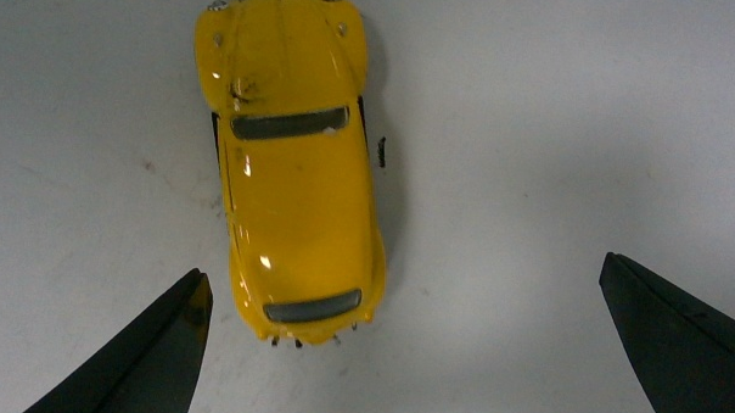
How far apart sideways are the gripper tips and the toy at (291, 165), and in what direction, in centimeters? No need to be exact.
That's 2 centimeters to the left.

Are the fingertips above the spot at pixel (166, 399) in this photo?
Yes.

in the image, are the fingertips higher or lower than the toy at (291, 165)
The fingertips are lower in the image.

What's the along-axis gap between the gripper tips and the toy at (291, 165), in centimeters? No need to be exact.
Close to 3 centimeters.

